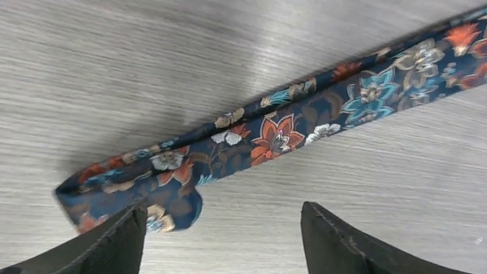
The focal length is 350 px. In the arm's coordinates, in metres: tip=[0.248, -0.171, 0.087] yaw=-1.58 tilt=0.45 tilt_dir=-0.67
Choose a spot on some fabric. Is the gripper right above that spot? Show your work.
Fabric: pixel (469, 51)
Spot straight below the gripper: (196, 142)
Offset right in the image ≈ 0.180 m
Offset up in the image ≈ 0.043 m
Image right, in the arm's axes = (cos(yaw), sin(yaw)) = (cos(-1.58), sin(-1.58)) = (-0.009, -1.000)
Image up, in the arm's axes = (-sin(yaw), cos(yaw)) = (1.000, -0.009)
Move = offset right × image right + offset up × image up = 0.180 × (-0.009, -1.000) + 0.043 × (1.000, -0.009) = (0.041, -0.180) m
New position = tip + move = (0.248, -0.171) + (0.041, -0.180) = (0.289, -0.351) m
Distance to move = √(0.041² + (-0.180)²) = 0.185 m
Lined up (within 0.02 m)? 0.185 ≥ 0.02, so no
